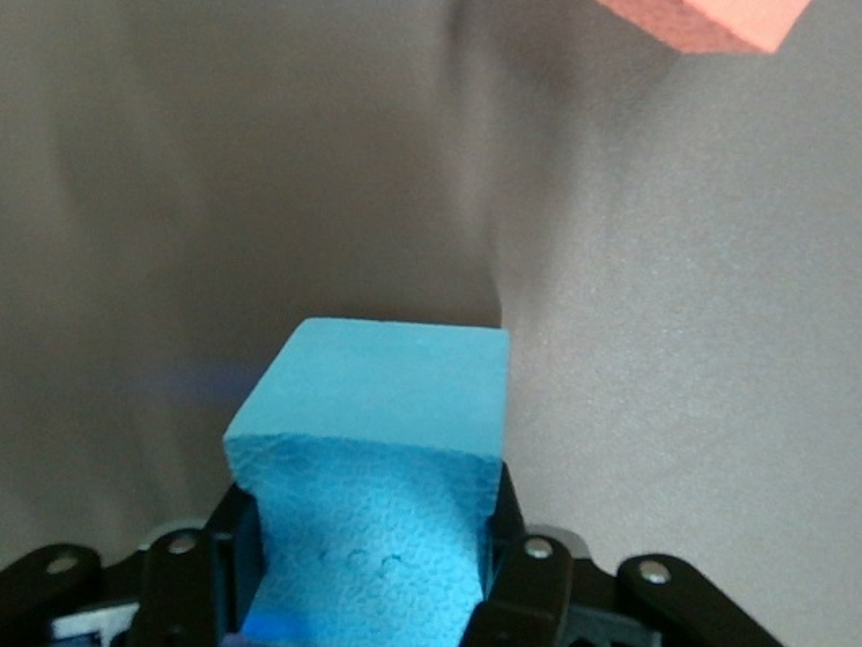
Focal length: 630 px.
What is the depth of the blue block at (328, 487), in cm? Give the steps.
True size ≈ 5.4 cm
Opposite edges: (236, 482), (495, 498)
Size in pixels = √((495 − 236)² + (498 − 482)²) = 259 px
Depth = focal length × true size / size in pixels = 630 × 5.4 / 259 = 13.1 cm
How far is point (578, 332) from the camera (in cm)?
18.1
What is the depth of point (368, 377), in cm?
14.7
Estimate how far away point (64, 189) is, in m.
0.188
